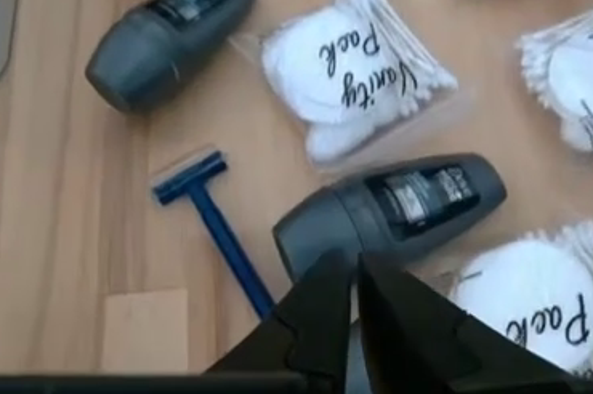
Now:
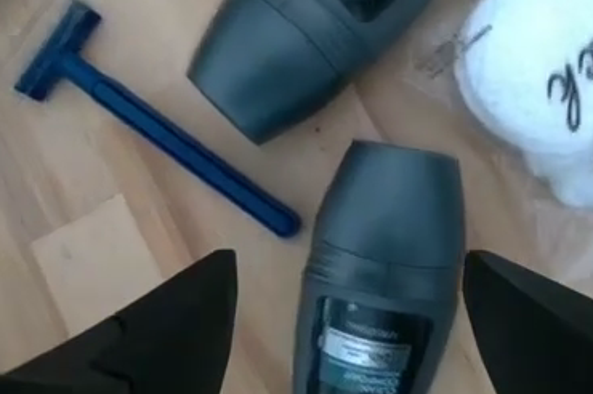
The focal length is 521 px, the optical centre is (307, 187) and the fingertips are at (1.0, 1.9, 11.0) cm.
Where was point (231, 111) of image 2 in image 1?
[294, 266]
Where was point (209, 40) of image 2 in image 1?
[296, 212]
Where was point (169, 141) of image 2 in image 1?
[240, 268]
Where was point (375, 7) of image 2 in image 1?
[409, 233]
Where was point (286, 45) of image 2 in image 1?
[344, 236]
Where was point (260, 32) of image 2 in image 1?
[331, 221]
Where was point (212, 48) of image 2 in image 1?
[296, 218]
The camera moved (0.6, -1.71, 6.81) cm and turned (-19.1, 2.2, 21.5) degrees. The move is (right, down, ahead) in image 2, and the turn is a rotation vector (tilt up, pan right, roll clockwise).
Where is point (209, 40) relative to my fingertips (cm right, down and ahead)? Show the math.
In image 1: (296, 212)
Lens distortion: small
Without the rotation = (296, 212) rotated by (19.1, -2.2, -21.5) degrees = (252, 45)
Parallax in x = 252 - 209 = 43 px
Pixels from centre = 252 - 307 = -55 px
Depth = (focal length * move right - pixels from centre * move ahead) / parallax = (521 * 0.6 - (-55) * 6.81) / 43 = (312.6 - (-374.55)) / 43 = 687.15 / 43 = 16.0 cm
Right of the camera = (x - centre x) * depth / focal length = (209 - 307) * 16.0 / 521 = -3.0 cm
Down from the camera = (y - centre y) * depth / focal length = (40 - 187) * 16.0 / 521 = -4.5 cm
From the fingertips = (right, down, depth) - fingertips = (-3.0, -4.5, 16.0) - (1.0, 1.9, 11.0) = (-4.0, -6.4, 5.0) cm
Between the fingers? no
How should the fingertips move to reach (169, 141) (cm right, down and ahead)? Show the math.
In image 1: (240, 268)
Lens distortion: small
Without the rotation = (240, 268) rotated by (19.1, -2.2, -21.5) degrees = (222, 120)
Parallax in x = 222 - 169 = 53 px
Pixels from centre = 222 - 307 = -85 px
Depth = (focal length * move right - pixels from centre * move ahead) / parallax = (521 * 0.6 - (-85) * 6.81) / 53 = (312.6 - (-578.85)) / 53 = 891.45 / 53 = 16.8 cm
Right of the camera = (x - centre x) * depth / focal length = (169 - 307) * 16.8 / 521 = -4.4 cm
Down from the camera = (y - centre y) * depth / focal length = (141 - 187) * 16.8 / 521 = -1.5 cm
From the fingertips = (right, down, depth) - fingertips = (-4.4, -1.5, 16.8) - (1.0, 1.9, 11.0) = (-5.4, -3.4, 5.8) cm
Between the fingers? no
